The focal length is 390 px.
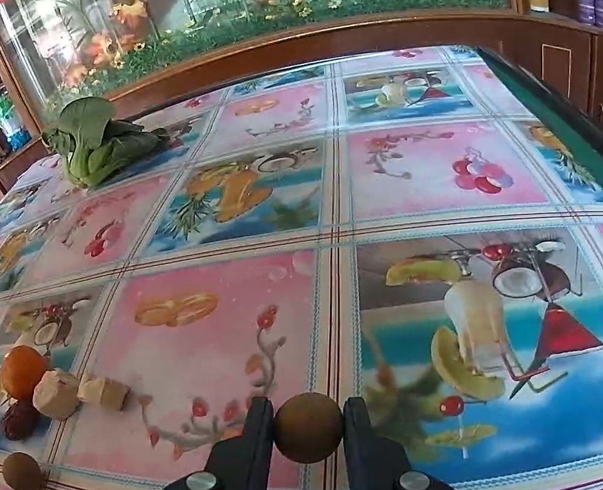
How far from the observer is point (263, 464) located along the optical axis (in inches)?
3.30

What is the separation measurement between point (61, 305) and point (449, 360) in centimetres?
25.3

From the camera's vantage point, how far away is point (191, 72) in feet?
3.66

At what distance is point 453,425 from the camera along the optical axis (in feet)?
0.39

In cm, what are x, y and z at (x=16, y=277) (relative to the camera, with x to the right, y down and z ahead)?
(-27.8, 1.9, 30.2)

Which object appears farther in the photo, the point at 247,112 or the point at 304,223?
the point at 247,112

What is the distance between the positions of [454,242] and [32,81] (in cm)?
162.3

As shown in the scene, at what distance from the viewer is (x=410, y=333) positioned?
6.13 inches

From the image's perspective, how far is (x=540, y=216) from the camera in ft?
0.63

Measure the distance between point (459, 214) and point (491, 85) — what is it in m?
0.24

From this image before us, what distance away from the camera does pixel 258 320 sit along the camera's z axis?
182 millimetres

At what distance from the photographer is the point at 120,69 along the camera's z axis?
1.15 meters

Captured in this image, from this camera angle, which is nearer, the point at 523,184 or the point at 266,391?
the point at 266,391

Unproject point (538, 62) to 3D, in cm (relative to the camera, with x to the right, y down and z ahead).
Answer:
(76.1, -63.9, 99.8)

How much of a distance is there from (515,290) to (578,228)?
69 mm

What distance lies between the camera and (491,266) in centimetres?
17.3

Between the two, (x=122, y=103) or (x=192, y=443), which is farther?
(x=122, y=103)

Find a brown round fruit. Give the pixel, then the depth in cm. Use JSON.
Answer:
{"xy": [309, 427], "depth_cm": 10.1}
